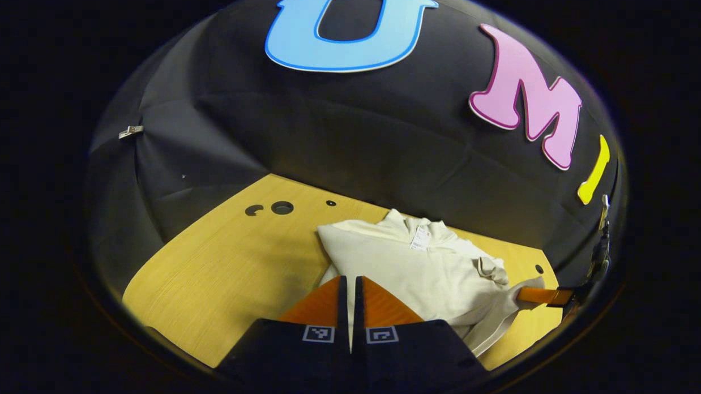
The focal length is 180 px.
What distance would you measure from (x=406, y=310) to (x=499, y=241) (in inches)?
21.98

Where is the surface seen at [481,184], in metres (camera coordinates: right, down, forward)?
(0.290, -0.033, 0.328)

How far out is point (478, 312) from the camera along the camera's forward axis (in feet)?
0.645

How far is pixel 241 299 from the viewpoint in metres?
0.185

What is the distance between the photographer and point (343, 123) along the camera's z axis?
331 mm

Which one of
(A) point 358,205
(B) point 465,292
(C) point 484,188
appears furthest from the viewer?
(A) point 358,205

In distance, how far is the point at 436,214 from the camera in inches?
17.29

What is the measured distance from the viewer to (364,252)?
29.9 cm

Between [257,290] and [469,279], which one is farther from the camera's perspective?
[469,279]

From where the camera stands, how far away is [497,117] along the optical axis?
214 mm

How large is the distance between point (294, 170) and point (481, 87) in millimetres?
491

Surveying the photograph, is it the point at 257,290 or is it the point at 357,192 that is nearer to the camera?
the point at 257,290

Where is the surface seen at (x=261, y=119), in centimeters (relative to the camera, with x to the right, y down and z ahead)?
(-21.6, -21.4, 36.7)

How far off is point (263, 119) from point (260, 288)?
40.4cm

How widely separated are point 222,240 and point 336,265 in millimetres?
221

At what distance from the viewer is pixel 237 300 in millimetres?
181

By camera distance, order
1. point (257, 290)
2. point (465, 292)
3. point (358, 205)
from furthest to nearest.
point (358, 205) > point (465, 292) > point (257, 290)

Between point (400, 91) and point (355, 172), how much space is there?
0.229 m

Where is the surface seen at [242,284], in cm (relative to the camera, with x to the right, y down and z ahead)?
(-16.5, 14.9, 20.8)

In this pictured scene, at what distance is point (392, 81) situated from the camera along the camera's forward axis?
0.806 feet

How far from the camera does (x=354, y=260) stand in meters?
0.278

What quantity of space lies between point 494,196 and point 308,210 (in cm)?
44.7
